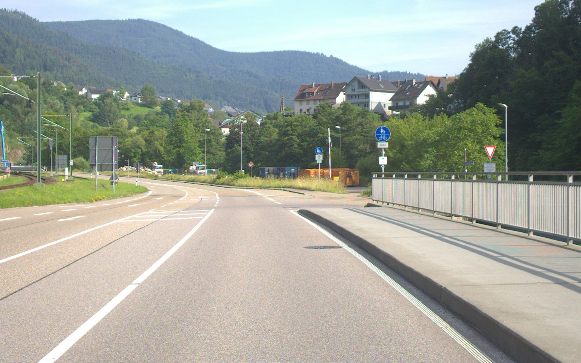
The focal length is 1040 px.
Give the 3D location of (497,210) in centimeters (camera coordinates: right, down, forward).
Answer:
(456, 72, 2265)

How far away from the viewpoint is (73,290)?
12.9 m

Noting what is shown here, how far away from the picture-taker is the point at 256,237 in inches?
921

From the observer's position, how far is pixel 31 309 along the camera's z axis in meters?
11.2

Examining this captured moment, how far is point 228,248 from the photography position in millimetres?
20084

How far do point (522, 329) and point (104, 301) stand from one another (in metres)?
5.24

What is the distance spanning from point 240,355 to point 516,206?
13.5m

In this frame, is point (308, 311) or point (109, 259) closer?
point (308, 311)

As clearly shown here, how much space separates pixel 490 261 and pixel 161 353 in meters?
7.39

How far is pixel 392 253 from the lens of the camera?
55.4 ft

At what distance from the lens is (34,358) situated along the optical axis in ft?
27.0

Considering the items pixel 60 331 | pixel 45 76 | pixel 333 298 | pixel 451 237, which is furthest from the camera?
pixel 45 76

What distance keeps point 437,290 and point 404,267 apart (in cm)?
275

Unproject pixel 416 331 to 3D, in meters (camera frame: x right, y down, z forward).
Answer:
(1.21, 1.44, 9.77)

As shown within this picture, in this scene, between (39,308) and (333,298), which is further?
(333,298)

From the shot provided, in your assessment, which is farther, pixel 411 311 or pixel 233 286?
pixel 233 286

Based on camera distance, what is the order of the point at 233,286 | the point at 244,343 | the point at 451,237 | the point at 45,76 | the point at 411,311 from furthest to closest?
1. the point at 45,76
2. the point at 451,237
3. the point at 233,286
4. the point at 411,311
5. the point at 244,343

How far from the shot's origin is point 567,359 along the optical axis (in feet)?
23.8

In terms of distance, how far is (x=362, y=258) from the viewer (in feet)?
59.1

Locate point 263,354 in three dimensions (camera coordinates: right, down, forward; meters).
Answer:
(-0.21, 1.44, 8.46)

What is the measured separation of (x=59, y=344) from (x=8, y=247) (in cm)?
1156

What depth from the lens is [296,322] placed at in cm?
1017

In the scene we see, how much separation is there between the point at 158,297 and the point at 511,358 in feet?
16.6
